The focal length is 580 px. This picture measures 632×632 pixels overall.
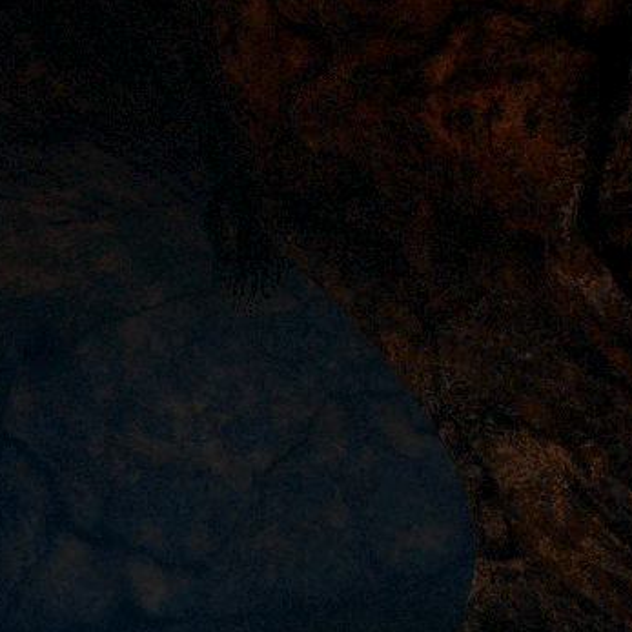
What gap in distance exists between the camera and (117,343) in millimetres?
8117

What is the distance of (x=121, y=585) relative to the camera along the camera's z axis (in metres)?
8.22

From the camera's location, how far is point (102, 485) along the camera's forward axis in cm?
834

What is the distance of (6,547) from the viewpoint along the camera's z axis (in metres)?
8.06

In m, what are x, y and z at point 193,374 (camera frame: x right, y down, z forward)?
(-1.77, 0.80, 8.53)

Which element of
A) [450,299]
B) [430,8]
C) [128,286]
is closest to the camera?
[430,8]

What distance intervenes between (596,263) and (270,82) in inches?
53.8

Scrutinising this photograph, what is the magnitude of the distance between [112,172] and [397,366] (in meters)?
3.47

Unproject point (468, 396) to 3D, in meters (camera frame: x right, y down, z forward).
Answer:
(0.83, 0.42, 3.24)

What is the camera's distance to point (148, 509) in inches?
331

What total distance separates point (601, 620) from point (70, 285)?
6.18 m

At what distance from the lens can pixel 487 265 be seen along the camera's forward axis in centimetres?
253

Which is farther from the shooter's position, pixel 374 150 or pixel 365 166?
pixel 365 166

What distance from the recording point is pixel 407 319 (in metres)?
3.51

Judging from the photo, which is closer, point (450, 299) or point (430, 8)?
point (430, 8)

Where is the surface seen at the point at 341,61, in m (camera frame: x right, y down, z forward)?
(0.08, -0.79, 1.73)

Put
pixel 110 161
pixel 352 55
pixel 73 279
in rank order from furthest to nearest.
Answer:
pixel 73 279
pixel 110 161
pixel 352 55

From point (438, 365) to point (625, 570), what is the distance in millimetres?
1347

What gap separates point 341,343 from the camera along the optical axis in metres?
9.11

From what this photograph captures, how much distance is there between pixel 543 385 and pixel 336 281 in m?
1.46

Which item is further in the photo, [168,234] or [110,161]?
[168,234]

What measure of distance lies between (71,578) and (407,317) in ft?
22.2

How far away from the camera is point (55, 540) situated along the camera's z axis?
320 inches
